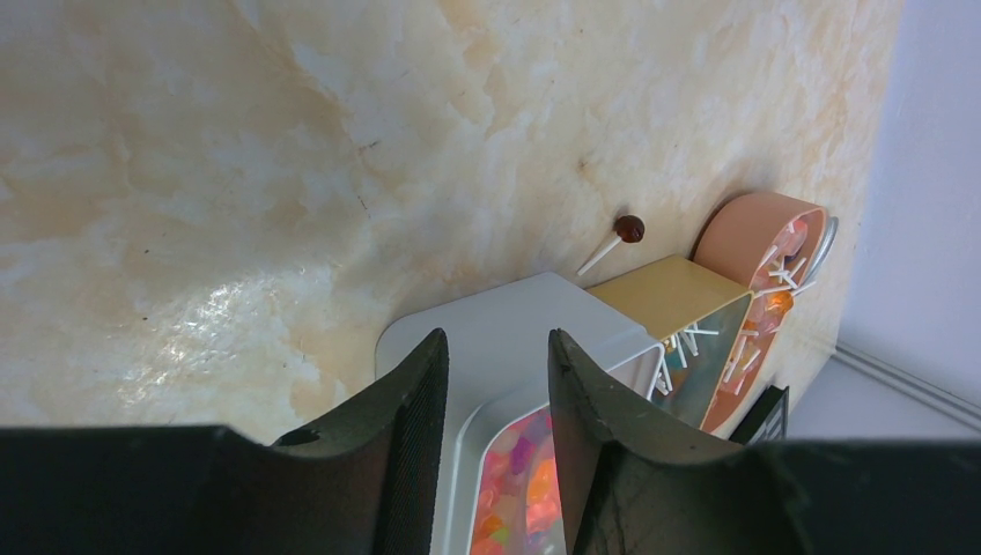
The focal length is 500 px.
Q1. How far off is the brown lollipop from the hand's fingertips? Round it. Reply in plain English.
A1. The distance separating the brown lollipop from the fingertips is 5 inches.

